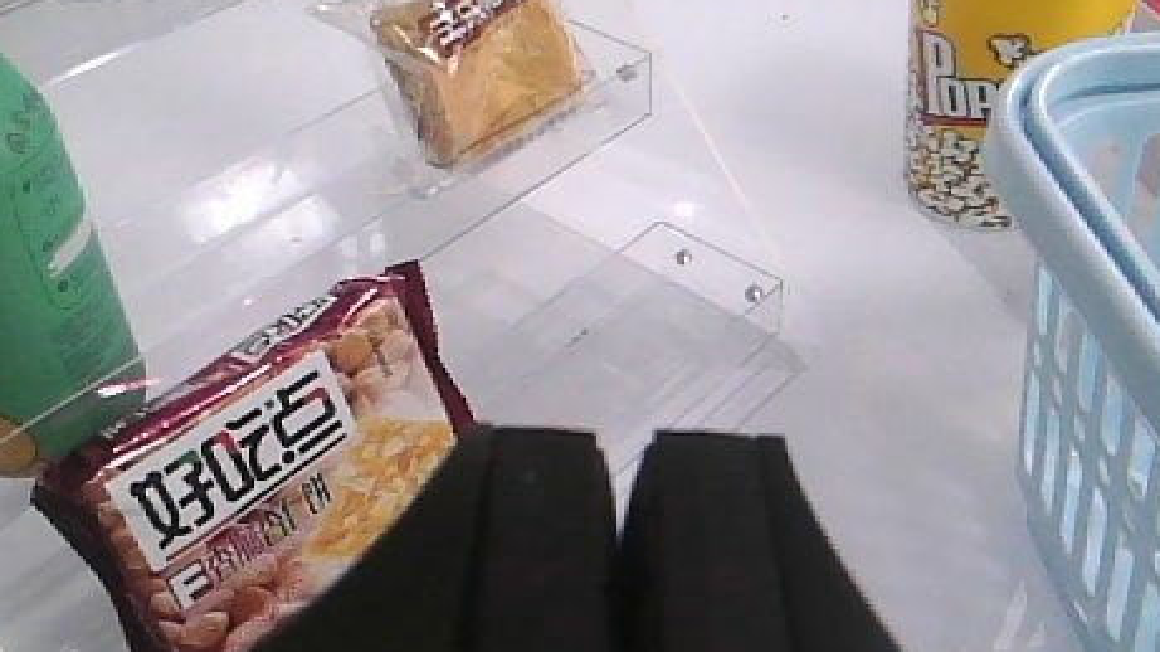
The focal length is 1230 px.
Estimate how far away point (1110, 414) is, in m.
0.397
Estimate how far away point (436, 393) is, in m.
0.456
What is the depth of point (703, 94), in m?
0.779
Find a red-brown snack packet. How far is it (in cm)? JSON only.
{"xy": [217, 507], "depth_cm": 39.5}
